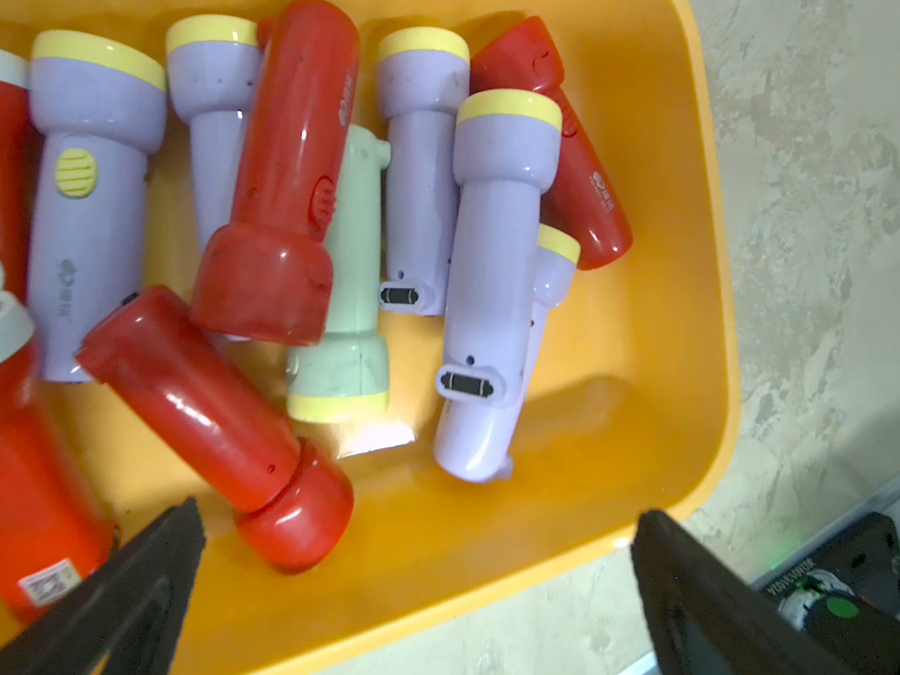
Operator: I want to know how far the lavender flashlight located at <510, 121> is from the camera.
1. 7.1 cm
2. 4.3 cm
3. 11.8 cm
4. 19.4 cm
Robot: 4
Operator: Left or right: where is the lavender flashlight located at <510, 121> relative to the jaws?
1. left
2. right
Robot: 2
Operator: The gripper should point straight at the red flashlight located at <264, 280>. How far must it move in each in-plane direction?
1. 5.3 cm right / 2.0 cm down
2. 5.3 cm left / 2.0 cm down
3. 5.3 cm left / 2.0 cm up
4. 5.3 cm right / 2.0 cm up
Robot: 3
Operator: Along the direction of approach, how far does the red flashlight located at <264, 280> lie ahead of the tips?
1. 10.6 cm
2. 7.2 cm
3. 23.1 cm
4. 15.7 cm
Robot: 2
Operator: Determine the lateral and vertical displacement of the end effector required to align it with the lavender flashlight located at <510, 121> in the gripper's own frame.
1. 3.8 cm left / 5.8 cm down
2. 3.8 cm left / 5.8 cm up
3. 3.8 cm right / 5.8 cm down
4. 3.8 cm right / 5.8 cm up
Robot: 4
